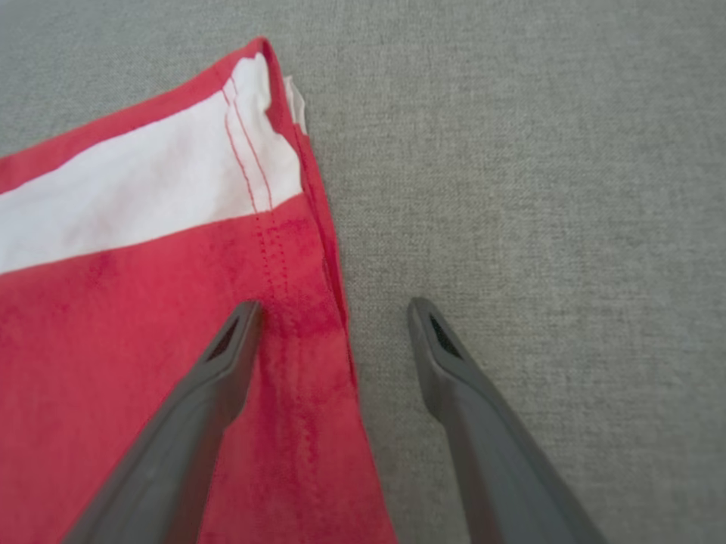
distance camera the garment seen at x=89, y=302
0.118 metres

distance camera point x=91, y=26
0.173 metres

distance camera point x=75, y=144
0.142 metres

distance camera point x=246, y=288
0.112 metres

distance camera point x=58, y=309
0.118 metres

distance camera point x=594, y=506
0.082 metres

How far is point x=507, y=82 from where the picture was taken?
0.120 metres

